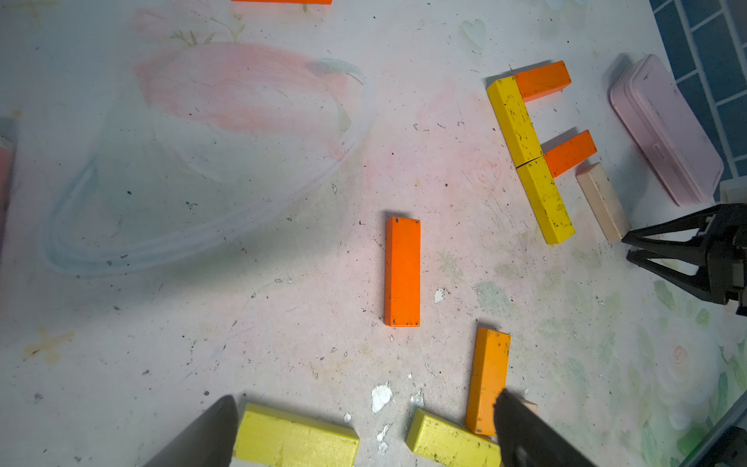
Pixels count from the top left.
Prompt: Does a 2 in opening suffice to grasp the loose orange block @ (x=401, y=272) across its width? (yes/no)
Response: yes

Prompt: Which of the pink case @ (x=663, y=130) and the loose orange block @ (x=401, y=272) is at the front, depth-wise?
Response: the loose orange block

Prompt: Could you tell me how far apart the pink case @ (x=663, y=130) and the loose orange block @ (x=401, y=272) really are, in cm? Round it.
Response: around 40 cm

